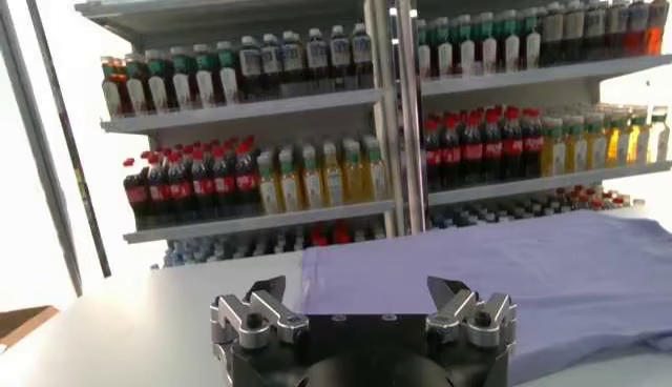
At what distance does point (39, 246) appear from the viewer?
1.779 meters

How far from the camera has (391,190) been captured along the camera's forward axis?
113.6 centimetres

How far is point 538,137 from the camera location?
3.735 feet

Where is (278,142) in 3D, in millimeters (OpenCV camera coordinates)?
(-230, -228, 1403)

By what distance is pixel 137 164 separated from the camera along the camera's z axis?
44.81 inches

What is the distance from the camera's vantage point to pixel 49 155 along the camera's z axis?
5.449ft

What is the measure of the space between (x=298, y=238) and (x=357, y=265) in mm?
777

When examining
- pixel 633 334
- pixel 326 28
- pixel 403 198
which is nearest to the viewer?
pixel 633 334

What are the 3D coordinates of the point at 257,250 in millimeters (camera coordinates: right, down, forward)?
(-282, 186, 1253)

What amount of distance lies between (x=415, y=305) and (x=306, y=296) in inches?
5.65

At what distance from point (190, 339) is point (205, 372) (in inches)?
2.71

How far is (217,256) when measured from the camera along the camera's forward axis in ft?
3.969

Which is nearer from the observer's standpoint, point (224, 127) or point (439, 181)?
point (439, 181)

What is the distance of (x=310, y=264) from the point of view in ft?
1.831

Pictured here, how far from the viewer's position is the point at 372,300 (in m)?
0.436

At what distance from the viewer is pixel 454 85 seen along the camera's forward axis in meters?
1.085

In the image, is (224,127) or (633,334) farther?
(224,127)

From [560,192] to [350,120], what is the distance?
2.912ft

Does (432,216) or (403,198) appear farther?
(432,216)

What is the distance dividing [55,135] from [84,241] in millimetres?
540

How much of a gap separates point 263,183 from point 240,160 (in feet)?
0.328

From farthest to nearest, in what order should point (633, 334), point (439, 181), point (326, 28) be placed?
1. point (326, 28)
2. point (439, 181)
3. point (633, 334)

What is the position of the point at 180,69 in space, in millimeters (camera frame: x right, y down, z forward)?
(-483, -399, 1068)
